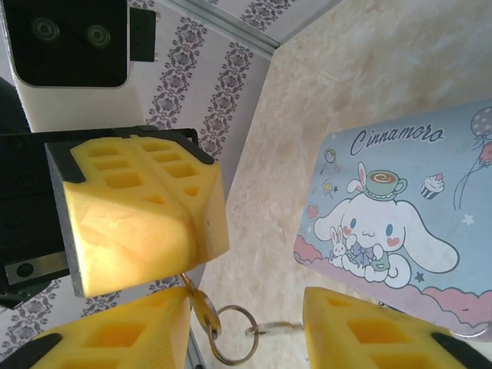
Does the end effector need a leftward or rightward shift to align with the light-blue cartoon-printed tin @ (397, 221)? right
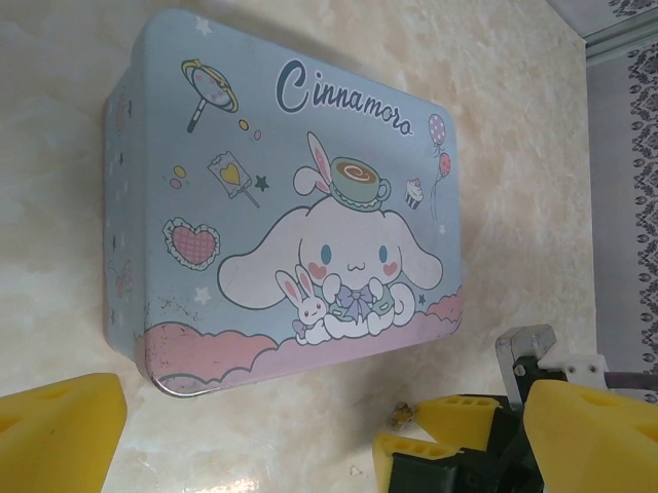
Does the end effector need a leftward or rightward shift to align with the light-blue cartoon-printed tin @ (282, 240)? left
